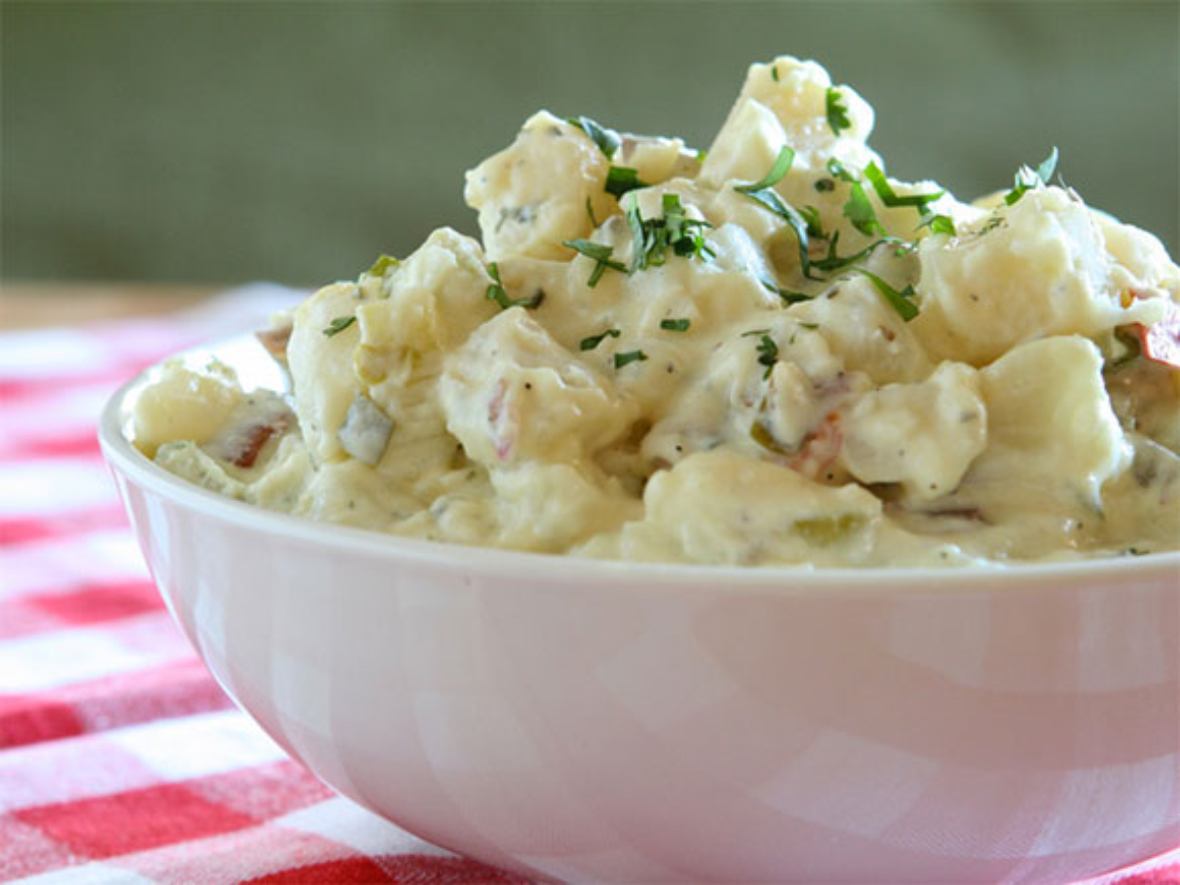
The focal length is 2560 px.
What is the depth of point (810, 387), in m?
0.42
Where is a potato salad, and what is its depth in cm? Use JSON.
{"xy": [721, 359], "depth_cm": 43.2}
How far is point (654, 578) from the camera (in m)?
0.37
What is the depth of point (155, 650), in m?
0.59
